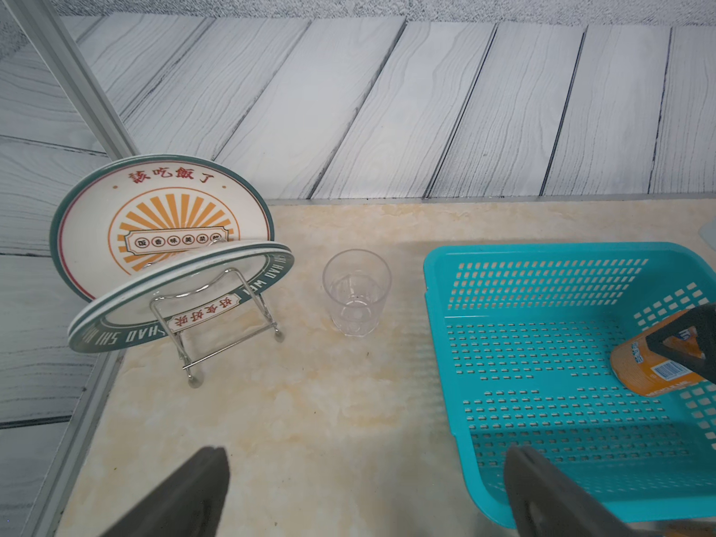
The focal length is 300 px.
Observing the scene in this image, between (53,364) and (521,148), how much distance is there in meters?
0.745

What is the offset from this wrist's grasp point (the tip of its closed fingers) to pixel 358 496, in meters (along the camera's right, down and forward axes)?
(0.001, 0.168, 0.210)

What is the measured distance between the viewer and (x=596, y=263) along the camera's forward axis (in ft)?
1.246

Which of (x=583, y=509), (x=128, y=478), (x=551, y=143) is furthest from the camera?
(x=551, y=143)

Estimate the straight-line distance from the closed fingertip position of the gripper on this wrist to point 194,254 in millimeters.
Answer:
184

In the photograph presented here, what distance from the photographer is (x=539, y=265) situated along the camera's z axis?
378mm

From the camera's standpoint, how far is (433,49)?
42.6cm

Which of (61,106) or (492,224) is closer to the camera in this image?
(61,106)

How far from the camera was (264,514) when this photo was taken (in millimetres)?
292

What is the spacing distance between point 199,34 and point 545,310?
585 millimetres

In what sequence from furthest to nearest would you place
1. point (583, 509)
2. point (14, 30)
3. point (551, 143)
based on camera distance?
point (551, 143) → point (14, 30) → point (583, 509)

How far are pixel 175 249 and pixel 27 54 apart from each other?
10.93 inches

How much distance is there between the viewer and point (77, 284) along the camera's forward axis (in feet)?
0.930

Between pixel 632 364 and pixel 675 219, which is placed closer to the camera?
pixel 632 364

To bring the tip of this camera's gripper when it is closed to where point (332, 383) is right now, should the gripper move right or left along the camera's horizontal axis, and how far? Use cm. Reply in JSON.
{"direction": "left", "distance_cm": 3.1}

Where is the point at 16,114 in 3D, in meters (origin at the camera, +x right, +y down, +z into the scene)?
(-0.379, -0.159, 0.339)

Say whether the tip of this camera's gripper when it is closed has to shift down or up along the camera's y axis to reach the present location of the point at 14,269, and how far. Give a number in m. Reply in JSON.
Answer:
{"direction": "up", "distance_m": 0.054}

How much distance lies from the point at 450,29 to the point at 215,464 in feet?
1.652

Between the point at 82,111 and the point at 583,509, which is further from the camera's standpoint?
the point at 82,111

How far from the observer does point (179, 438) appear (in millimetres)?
328

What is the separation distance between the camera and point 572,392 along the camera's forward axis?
14.49 inches

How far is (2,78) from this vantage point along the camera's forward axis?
33.0 centimetres

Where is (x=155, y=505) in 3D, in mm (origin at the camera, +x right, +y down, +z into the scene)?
(-45, 49, 64)

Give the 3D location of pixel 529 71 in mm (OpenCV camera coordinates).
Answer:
(249, -267, 451)

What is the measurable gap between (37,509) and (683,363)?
0.694 metres

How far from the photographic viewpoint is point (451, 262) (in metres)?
0.368

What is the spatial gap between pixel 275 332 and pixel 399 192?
0.346 m
